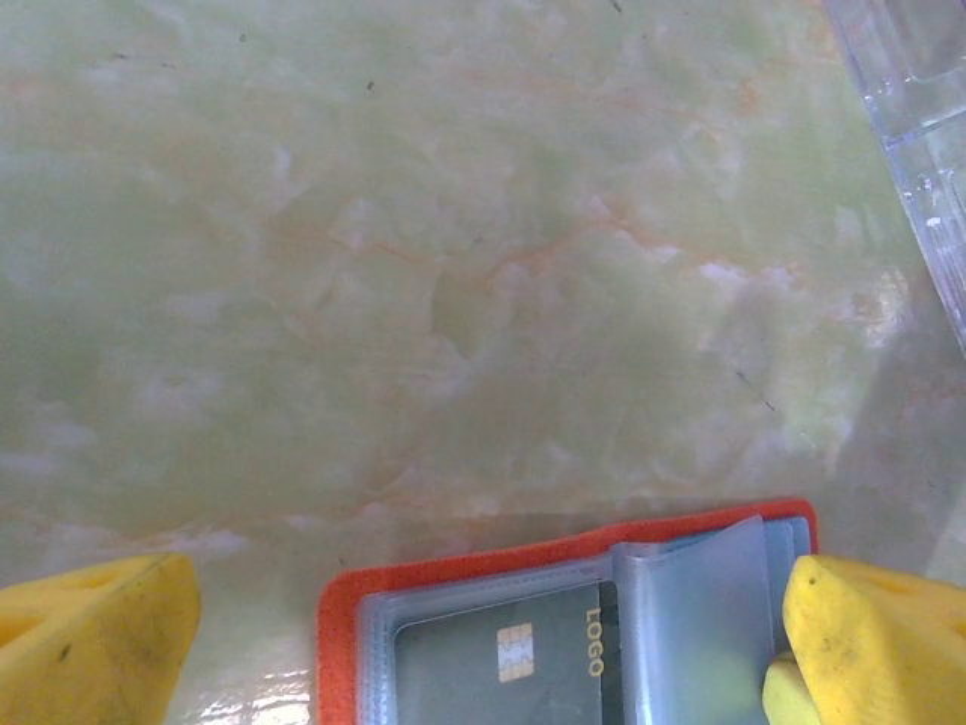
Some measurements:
(1) how far to the dark credit card from gripper tips in each direction
Solution: right 1.0 cm / down 5.1 cm / forward 1.5 cm
